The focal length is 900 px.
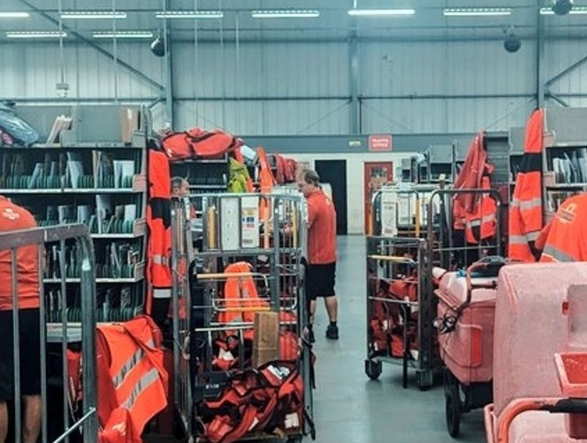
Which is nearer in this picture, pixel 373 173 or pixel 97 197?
pixel 97 197

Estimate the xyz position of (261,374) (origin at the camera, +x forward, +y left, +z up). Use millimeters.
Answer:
(5635, 201, -971)

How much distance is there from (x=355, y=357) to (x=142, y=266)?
281 cm

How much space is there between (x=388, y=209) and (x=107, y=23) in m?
14.2

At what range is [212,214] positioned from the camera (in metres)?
6.12

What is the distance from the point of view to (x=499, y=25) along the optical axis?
21900 millimetres

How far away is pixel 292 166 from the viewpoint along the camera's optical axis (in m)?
15.4

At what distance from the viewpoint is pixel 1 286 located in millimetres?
4678

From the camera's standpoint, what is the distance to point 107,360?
3.31 metres

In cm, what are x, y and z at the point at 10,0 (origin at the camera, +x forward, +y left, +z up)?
(2144, 669, 521)

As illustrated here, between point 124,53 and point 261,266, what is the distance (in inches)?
645

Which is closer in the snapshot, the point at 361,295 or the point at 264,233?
the point at 264,233

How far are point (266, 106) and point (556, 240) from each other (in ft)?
57.7

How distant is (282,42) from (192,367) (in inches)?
686

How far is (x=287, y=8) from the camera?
66.9 feet

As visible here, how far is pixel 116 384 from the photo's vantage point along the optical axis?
3.46 m

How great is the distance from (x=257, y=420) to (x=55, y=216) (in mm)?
3457

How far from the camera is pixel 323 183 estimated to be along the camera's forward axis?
73.1ft

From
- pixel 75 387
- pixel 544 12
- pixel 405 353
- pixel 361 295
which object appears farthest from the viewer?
pixel 544 12

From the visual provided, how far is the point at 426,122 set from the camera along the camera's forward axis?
73.1ft

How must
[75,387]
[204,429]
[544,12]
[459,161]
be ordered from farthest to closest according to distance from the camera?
[544,12] → [459,161] → [204,429] → [75,387]

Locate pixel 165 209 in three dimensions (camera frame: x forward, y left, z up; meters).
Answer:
(6.85, 0.97, 0.09)

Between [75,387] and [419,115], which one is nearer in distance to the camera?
[75,387]
